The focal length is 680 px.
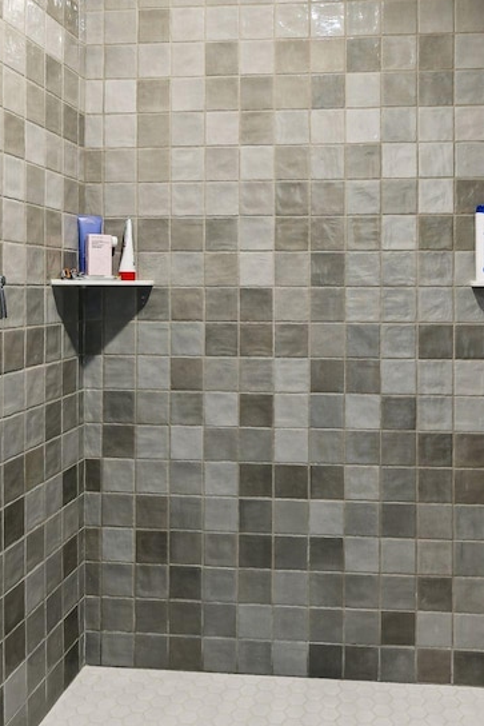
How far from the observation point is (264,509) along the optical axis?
1990 millimetres

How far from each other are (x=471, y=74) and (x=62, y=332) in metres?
1.33

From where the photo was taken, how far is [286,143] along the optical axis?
6.10ft

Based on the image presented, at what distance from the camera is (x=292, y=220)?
6.17ft

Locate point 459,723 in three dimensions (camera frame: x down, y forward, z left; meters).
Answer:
(0.91, 1.78, -0.56)

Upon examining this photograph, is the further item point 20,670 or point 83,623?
point 83,623

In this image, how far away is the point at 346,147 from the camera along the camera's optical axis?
1.83 metres

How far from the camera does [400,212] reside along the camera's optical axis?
1.83m

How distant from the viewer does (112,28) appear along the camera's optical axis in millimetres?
1924

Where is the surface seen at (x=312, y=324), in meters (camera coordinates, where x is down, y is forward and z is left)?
(-0.11, 1.91, -0.20)

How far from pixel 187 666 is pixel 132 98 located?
5.41 feet

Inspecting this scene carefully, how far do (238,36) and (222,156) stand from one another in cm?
34

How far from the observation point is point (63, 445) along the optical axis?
1940 mm

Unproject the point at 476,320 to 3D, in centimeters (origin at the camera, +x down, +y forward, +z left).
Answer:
(-12, 183, -65)

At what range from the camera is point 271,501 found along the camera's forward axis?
1.98 meters

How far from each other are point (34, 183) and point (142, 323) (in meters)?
0.50

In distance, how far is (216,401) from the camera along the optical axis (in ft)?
6.49

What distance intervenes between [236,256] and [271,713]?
121cm

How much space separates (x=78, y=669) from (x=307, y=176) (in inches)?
61.0

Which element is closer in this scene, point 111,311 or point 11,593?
point 11,593
